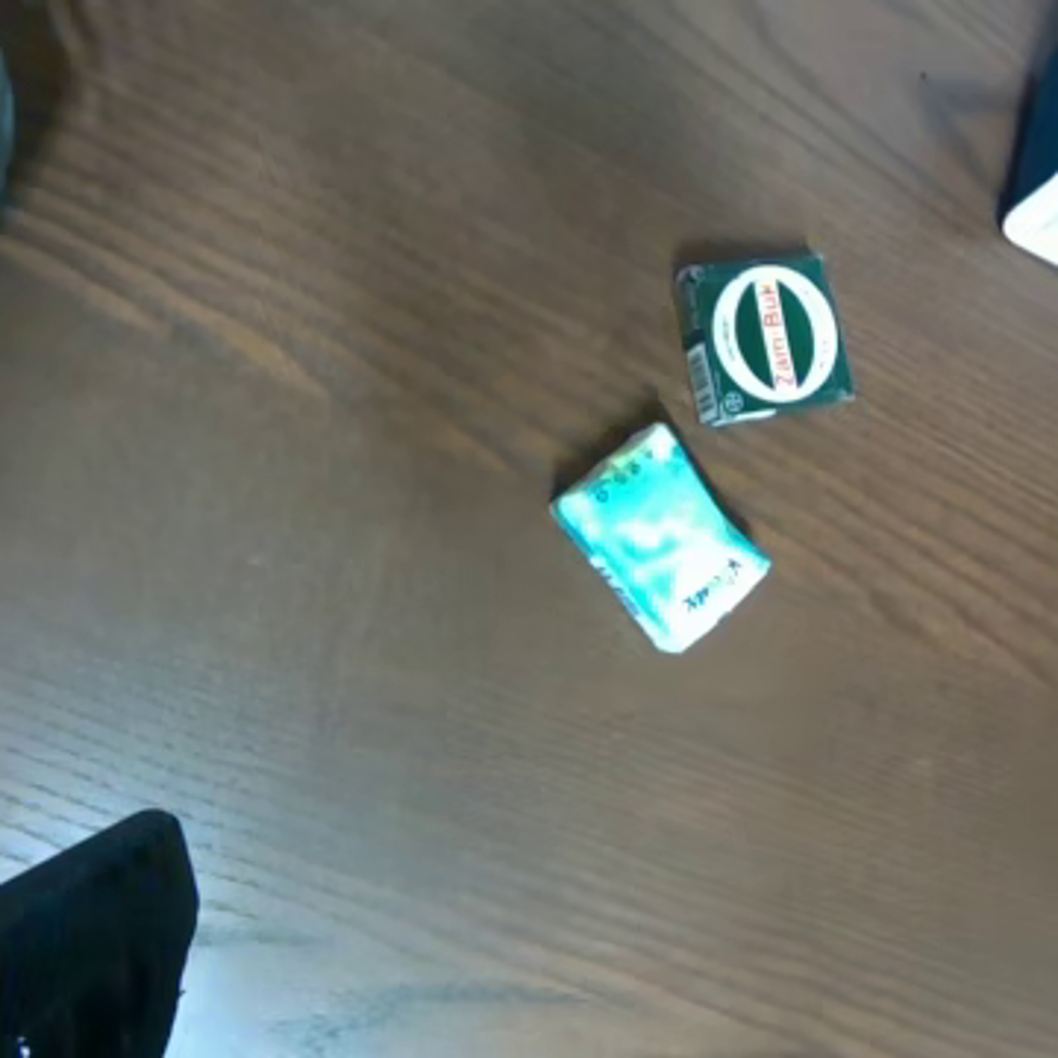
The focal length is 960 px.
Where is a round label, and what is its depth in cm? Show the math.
Position in the image: (774, 321)
Edge pixels: (727, 286), (820, 380)
Apparent size = sqrt((820 - 727)**2 + (380 - 286)**2) = 132 px
Physical size ~ 5.4 cm
Depth = focal length * physical size / apparent size = 960 * 5.4 / 132 = 39.3 cm
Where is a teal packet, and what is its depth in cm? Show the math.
Position in the image: (650, 530)
Edge pixels: (604, 463), (724, 616)
Apparent size = sqrt((724 - 604)**2 + (616 - 463)**2) = 194 px
Physical size ~ 7.5 cm
Depth = focal length * physical size / apparent size = 960 * 7.5 / 194 = 37.1 cm
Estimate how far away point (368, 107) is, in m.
0.372
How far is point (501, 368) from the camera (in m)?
0.380
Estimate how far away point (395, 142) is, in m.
0.374
